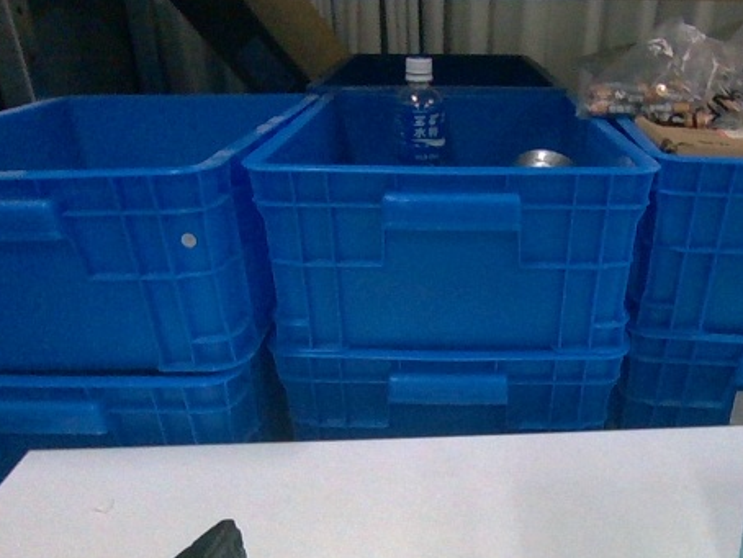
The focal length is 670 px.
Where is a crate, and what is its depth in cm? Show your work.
Pixel: (481, 252)
Edge pixels: (265, 220), (637, 220)
Size in the image = 637 - 265 = 372 px
Physical size ≈ 28.8 cm
Distance = focal length · physical size / size in the image = 670 · 28.8 / 372 = 51.9 cm
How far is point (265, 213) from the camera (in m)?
0.508
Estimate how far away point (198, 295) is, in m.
0.497
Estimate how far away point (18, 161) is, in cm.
67.0
